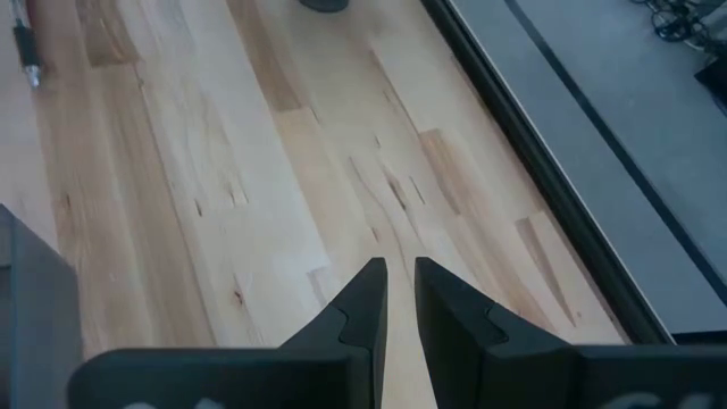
**how far from the pen at (24, 33) are the gripper tips right now**
0.389 m.

